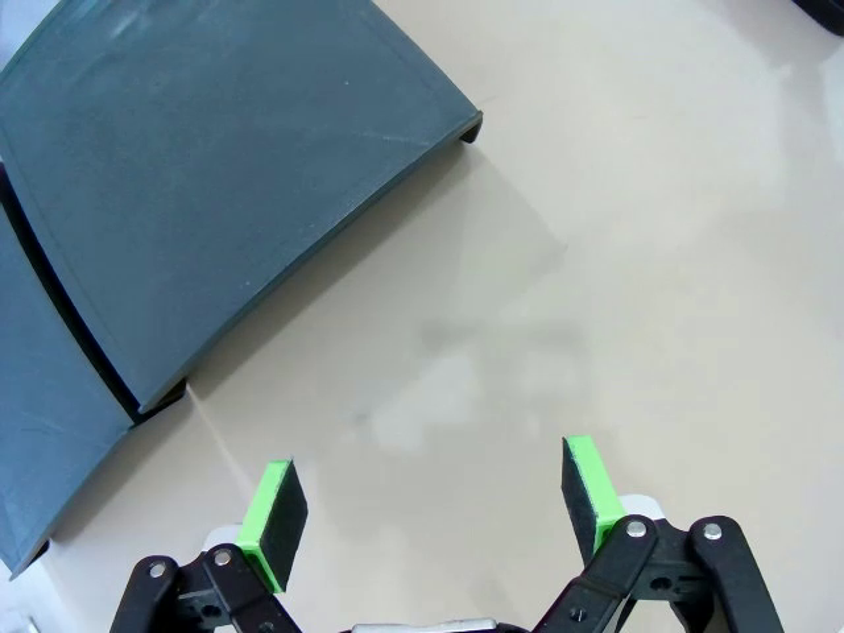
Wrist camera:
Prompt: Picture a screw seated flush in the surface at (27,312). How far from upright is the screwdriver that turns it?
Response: around 14°

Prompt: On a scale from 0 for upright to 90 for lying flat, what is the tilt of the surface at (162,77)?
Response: around 75°

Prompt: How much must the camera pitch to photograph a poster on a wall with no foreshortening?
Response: around 78°

